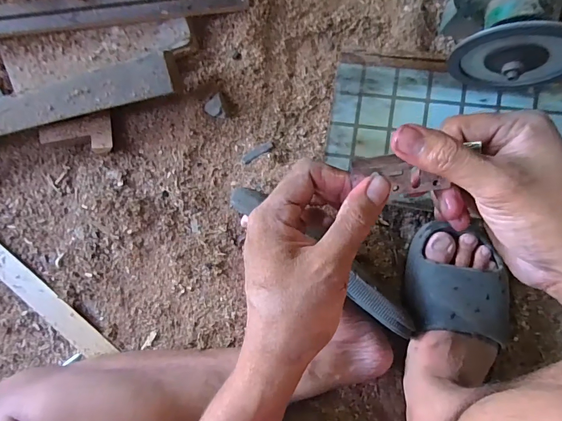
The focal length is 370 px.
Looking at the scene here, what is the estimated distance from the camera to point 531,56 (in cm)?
36.6

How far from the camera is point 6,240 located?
0.577m

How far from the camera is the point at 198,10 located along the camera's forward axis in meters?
0.503

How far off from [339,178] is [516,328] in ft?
1.236

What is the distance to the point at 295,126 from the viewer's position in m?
0.523

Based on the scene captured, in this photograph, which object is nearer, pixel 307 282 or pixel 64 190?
pixel 307 282

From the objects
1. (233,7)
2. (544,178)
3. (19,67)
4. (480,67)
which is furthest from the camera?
(19,67)

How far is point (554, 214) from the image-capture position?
201 millimetres

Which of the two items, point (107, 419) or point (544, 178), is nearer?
point (544, 178)

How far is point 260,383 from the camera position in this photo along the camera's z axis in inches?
8.86

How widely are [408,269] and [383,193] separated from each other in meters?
0.275

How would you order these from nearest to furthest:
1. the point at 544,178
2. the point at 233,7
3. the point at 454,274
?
the point at 544,178
the point at 454,274
the point at 233,7

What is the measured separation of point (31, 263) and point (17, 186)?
126 millimetres

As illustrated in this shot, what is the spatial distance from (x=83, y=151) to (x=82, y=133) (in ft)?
0.101

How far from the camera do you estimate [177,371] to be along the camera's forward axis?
43.4cm

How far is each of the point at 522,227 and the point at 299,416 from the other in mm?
411

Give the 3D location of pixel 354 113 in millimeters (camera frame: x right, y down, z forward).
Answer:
(92, -121, 469)

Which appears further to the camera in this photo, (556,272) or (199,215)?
(199,215)

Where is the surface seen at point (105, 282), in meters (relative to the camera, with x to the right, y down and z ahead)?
(-0.263, 0.109, 0.562)

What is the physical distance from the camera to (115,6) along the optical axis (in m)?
0.508

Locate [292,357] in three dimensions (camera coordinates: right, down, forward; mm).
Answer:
(7, 88, 225)

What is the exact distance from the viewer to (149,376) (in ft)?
1.393

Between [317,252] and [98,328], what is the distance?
464 mm
